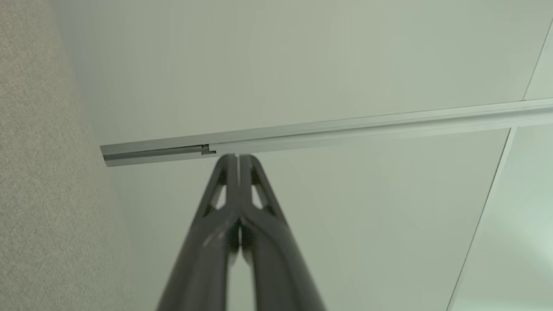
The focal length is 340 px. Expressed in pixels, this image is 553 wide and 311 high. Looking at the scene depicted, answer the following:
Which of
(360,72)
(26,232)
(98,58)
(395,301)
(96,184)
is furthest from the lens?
(395,301)

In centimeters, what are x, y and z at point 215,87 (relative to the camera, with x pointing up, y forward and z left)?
(14.4, 70.1, 12.8)

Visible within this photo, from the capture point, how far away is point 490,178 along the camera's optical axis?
0.977 meters

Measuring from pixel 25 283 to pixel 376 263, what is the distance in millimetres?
1032

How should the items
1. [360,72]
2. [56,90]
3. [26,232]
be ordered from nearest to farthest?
1. [26,232]
2. [56,90]
3. [360,72]

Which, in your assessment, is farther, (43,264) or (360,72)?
(360,72)

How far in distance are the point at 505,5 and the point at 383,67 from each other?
26.4 cm

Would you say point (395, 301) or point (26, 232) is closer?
point (26, 232)

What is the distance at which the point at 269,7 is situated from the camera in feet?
2.055

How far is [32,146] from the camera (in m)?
0.261

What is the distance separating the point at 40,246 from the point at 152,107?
1.593 feet

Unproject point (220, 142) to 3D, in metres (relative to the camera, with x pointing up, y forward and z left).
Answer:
(0.031, 0.783, 0.130)

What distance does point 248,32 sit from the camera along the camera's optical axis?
0.645 metres

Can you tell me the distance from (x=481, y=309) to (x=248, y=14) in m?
1.392

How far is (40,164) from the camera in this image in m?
0.269

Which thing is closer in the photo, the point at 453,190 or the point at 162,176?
the point at 162,176

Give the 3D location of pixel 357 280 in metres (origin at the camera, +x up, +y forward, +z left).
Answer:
(-0.402, 1.136, -0.260)

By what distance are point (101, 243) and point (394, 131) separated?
67.7 cm

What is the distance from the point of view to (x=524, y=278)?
4.247ft

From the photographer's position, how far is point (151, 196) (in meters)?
0.839

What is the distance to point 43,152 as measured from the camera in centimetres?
27.7

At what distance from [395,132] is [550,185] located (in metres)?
0.563

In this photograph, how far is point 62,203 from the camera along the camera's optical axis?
0.300 metres
